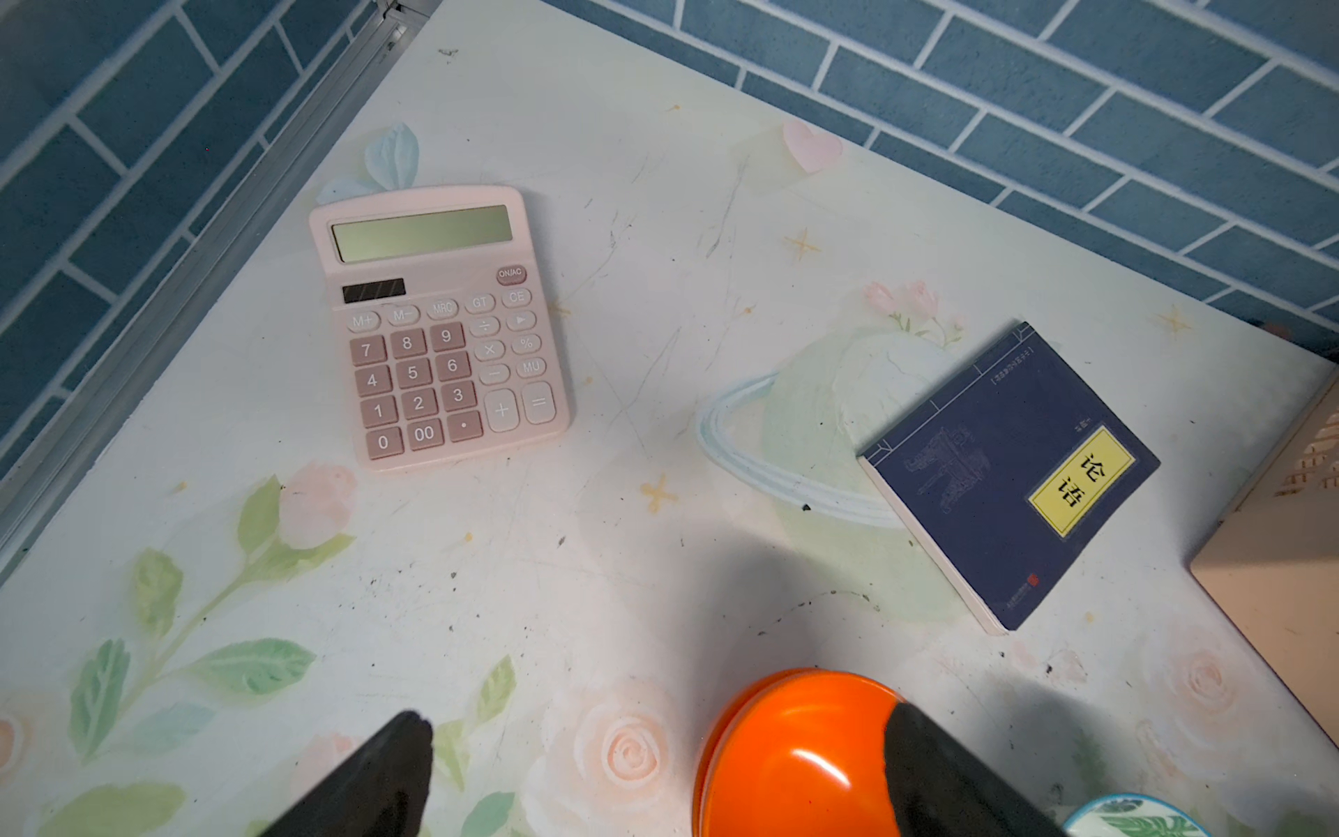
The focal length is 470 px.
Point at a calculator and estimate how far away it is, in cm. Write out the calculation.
Position in the image: (443, 333)
Endpoints: (413, 188), (468, 456)
Size in pixels = √((468 − 413)² + (456 − 188)²) = 274 px
Physical size ≈ 14.7 cm
Depth = focal length × physical size / size in pixels = 470 × 14.7 / 274 = 25.2 cm
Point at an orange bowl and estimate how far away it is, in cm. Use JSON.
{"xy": [792, 759], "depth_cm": 24.2}
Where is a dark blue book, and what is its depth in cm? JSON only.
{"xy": [1006, 469], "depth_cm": 31.6}
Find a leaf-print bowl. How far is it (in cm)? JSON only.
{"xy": [1132, 806], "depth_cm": 24.4}
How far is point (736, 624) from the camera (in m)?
0.272
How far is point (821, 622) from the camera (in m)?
0.280
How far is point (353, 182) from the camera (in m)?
0.314
